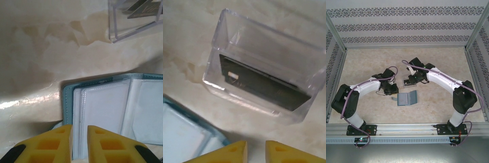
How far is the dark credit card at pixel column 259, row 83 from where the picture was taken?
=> 16.3 cm.
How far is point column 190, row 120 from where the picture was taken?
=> 20.2 cm.
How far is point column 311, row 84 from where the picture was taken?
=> 19.3 cm.
